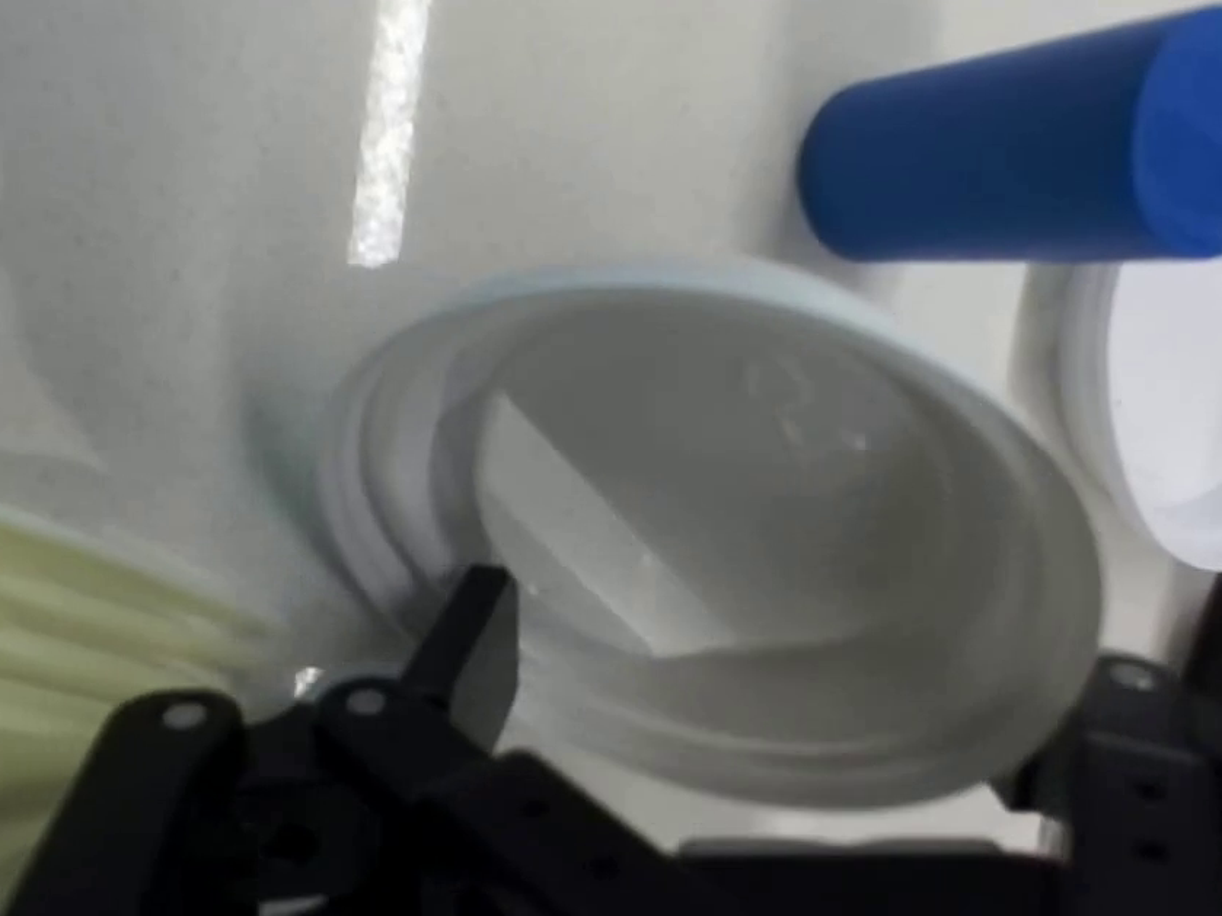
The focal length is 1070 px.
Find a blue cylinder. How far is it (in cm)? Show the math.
Location: (1088, 146)
Edges: (1027, 47), (1070, 261)
Size in the image = √((1070 - 1027)² + (261 - 47)²) = 218 px
True size ≈ 2.8 cm
Depth = focal length · true size / size in the image = 1070 · 2.8 / 218 = 13.7 cm
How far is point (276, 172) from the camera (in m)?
0.14
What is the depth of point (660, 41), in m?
0.16
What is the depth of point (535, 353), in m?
0.15
